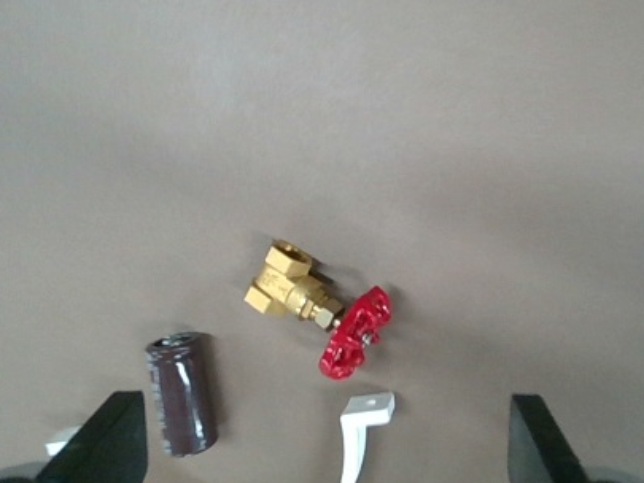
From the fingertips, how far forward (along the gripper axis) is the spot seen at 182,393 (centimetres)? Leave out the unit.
16.3
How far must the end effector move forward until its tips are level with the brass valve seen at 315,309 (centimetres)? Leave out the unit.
15.5
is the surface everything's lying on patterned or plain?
it's plain, just a greyish beige with some soft shading.
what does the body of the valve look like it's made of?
it looks like it's made of brass.
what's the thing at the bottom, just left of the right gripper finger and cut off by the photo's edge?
it's a white, curved piece with a flat, blocky top, maybe a hook or handle of some kind.
